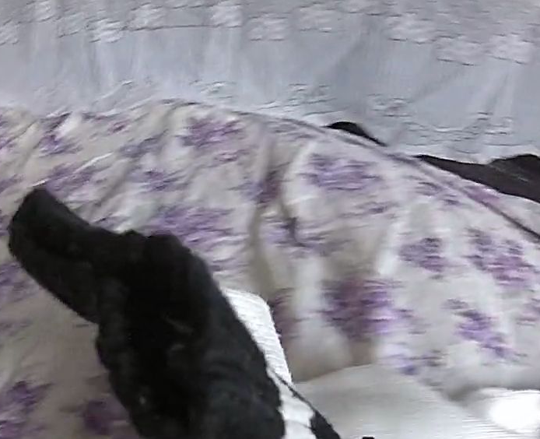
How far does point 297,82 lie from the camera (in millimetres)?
589

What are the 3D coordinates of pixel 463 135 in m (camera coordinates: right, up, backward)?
(0.229, 0.111, -0.547)

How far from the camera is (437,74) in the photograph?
526 mm

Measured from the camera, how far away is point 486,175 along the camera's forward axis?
54.9 centimetres

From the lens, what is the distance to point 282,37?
0.56 meters

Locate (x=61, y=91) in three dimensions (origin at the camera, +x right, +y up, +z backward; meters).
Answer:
(-0.277, 0.184, -0.586)

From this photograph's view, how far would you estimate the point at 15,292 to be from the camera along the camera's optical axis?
10.77 inches

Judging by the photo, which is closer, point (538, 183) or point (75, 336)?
point (75, 336)

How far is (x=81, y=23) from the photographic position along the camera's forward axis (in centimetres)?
58.0

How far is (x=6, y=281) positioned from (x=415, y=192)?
0.34m

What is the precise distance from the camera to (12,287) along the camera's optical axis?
0.28 metres

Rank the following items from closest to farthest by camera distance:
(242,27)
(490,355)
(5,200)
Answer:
(490,355) → (5,200) → (242,27)

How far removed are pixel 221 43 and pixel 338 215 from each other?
0.33m

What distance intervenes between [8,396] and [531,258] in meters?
0.41

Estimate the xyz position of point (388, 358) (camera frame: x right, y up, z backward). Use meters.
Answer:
(0.065, -0.076, -0.250)

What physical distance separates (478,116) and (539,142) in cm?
8.3

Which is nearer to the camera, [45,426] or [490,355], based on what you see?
[45,426]

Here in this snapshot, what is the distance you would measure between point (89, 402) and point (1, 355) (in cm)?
6.5

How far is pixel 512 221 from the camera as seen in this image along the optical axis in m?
0.44

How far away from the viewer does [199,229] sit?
0.36 metres

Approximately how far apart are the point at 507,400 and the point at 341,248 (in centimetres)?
16.0

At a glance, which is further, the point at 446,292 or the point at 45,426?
the point at 446,292

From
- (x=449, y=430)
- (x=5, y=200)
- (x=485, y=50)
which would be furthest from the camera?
(x=485, y=50)
